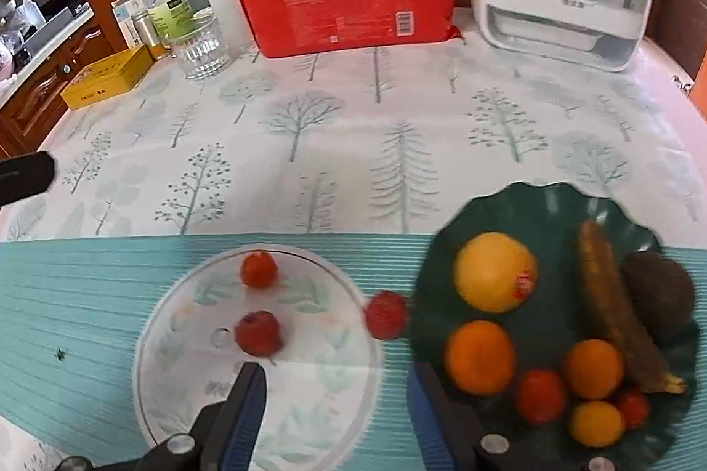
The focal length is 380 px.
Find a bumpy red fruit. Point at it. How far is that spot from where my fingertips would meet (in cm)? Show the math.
Where the fingertips would meet: at (338, 377), depth ≈ 12.9 cm
Bumpy red fruit: at (387, 309), depth ≈ 24.7 cm
Forward = object depth - fingertip depth = 24.7 - 12.9 = 11.8 cm
Right of the fingertips ≈ 3.3 cm
Down from the fingertips ≈ -1.2 cm
Straight-line distance = sqrt(forward^2 + right^2 + down^2) = sqrt(11.8^2 + 3.3^2 + (-1.2)^2) = 12.3 cm
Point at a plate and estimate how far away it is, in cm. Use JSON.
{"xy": [322, 382], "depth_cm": 25.7}
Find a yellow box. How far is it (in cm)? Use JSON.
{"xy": [106, 79], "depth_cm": 51.9}
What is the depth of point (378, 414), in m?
0.239
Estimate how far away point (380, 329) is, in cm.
24.9
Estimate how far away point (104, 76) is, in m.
0.515
